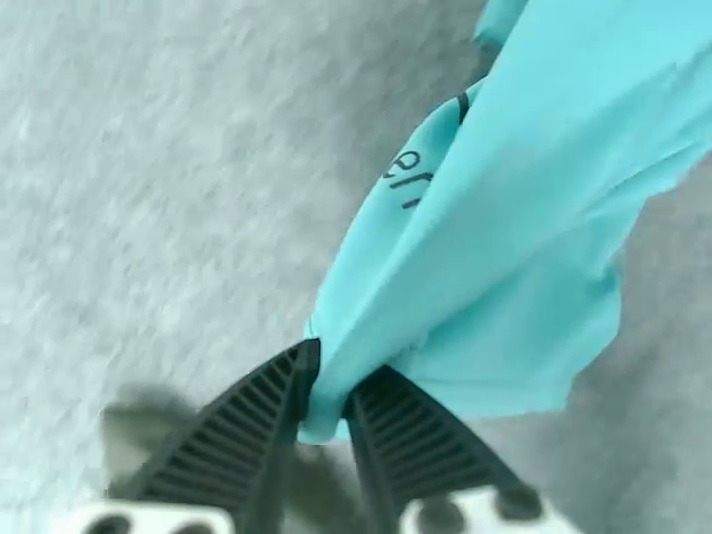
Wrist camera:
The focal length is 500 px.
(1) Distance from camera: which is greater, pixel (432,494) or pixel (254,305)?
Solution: pixel (254,305)
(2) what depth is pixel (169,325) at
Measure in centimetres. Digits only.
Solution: 27.9
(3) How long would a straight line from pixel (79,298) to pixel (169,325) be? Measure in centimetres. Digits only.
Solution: 5.7
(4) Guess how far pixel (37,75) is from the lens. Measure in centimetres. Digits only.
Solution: 27.8
